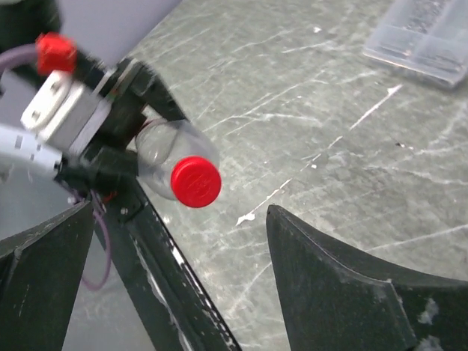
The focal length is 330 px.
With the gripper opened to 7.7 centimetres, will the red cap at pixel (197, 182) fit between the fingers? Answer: yes
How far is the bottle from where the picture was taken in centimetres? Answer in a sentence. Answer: The bottle lies at roughly 25.5 centimetres from the camera.
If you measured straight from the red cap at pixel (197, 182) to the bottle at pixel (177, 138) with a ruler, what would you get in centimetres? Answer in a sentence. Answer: The bottle at pixel (177, 138) lies at a distance from the red cap at pixel (197, 182) of about 6.7 centimetres.
